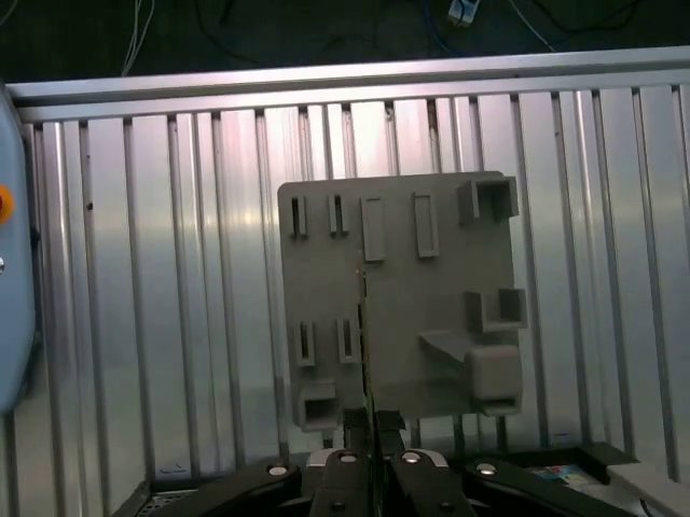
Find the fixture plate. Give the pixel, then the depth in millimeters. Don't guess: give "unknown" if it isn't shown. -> (431,290), 380 mm
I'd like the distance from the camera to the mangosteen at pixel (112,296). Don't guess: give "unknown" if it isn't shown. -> unknown
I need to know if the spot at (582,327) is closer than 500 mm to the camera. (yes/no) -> Yes.
